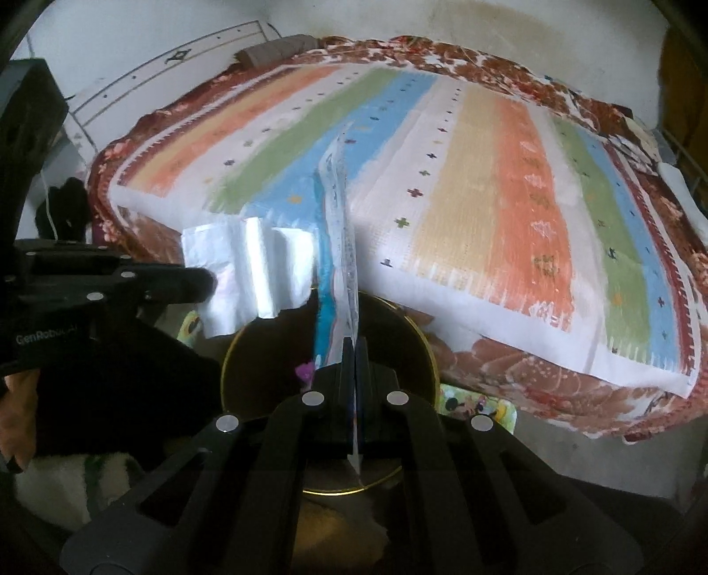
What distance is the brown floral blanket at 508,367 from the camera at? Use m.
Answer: 0.286 metres.
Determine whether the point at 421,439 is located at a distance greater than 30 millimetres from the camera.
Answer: Yes.
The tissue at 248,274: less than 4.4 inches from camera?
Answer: No.
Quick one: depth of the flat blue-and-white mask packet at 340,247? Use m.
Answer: 0.149 metres.
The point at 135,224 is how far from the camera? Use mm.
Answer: 480 millimetres.
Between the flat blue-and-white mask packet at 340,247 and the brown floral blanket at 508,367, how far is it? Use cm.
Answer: 27.5 centimetres.
